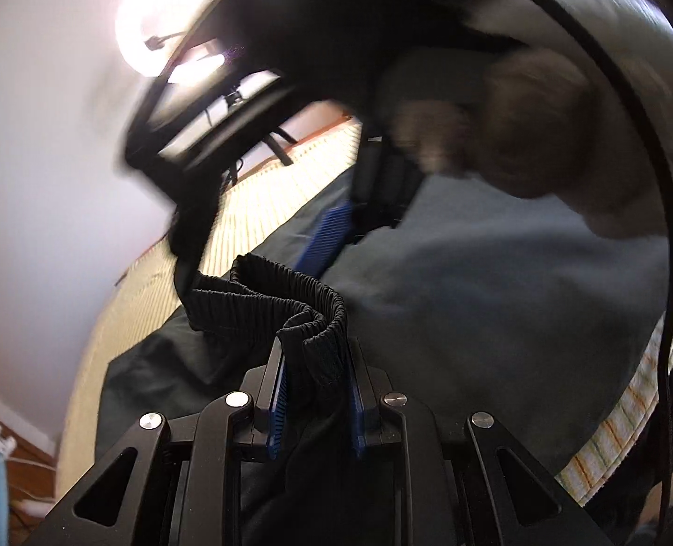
* **camera-nearest of the ribbed elastic waistband seen at 274,287 and the point at 450,127:** the point at 450,127
* **the point at 366,467 ↔ the point at 259,37 distance:** 153 millimeters
* **the point at 401,444 depth estimate:** 62 millimeters
* **distance from camera to the point at 366,467:** 96 millimeters
* **camera distance difference the point at 138,267 vs the point at 155,327:** 191 millimeters
* **the point at 259,37 camera distance:** 61 millimeters
* **lens-to-point at 171,443 distance:** 59 millimeters
